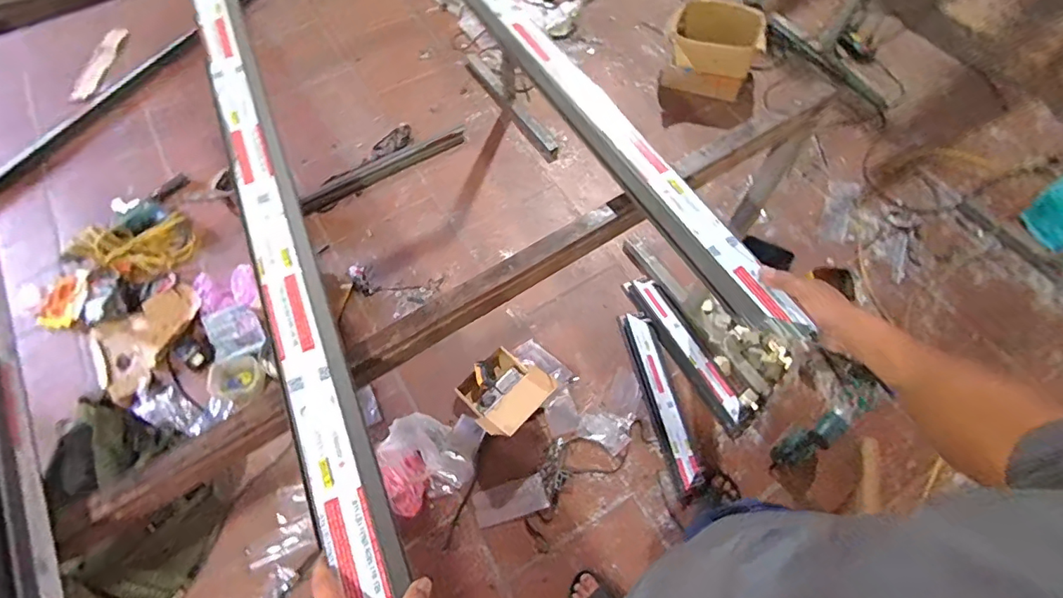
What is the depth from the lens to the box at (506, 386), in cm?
145.5
